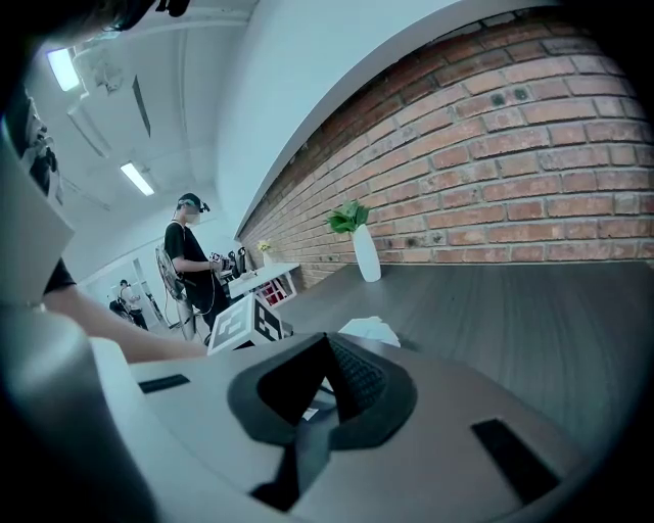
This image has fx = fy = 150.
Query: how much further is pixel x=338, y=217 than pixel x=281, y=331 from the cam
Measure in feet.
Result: 1ft
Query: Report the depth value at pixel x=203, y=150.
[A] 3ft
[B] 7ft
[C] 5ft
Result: B
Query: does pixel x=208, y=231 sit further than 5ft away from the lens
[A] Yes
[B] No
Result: A
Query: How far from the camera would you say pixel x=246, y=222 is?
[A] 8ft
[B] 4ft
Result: A
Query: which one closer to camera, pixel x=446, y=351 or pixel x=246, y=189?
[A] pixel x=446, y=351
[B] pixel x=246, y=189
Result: A
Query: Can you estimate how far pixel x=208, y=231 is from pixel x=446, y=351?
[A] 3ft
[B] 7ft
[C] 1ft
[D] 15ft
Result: D
